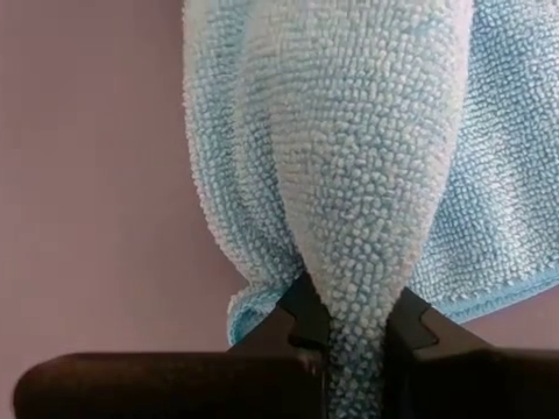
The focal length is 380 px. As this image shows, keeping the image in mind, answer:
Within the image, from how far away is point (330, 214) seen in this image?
0.084 meters

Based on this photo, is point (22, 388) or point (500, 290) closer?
point (22, 388)

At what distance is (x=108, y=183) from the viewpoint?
131mm

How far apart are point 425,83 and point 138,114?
3.73 inches

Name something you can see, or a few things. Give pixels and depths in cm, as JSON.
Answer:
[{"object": "towel", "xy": [334, 139], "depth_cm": 8.3}]

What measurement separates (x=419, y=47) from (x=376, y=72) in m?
0.011

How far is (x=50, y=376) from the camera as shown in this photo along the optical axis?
35mm

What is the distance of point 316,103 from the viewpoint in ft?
0.279

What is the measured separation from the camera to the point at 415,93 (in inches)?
3.19

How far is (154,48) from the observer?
5.22 inches

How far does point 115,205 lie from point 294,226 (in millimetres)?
70

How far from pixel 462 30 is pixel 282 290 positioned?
0.254 ft

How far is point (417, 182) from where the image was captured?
0.082m

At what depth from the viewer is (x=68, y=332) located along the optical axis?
0.128 m

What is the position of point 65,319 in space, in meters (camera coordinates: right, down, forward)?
(-0.071, 0.037, 0.129)

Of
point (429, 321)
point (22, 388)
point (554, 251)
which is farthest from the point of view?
point (554, 251)

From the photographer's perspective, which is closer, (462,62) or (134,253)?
(462,62)

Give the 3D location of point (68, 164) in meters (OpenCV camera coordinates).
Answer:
(-0.072, -0.015, 0.133)
